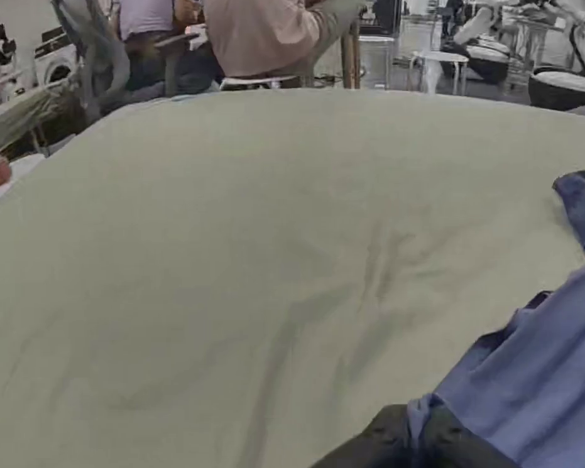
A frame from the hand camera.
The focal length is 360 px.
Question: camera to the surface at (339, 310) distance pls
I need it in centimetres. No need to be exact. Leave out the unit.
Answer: 26

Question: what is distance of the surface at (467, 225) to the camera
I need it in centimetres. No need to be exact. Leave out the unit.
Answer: 33

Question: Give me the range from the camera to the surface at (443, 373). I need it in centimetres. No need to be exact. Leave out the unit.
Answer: 20

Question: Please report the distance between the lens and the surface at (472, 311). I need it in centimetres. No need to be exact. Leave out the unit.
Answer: 24

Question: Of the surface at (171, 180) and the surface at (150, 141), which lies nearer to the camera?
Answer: surface at (171, 180)

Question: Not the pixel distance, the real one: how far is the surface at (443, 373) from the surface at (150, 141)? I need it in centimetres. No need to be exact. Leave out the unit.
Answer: 66

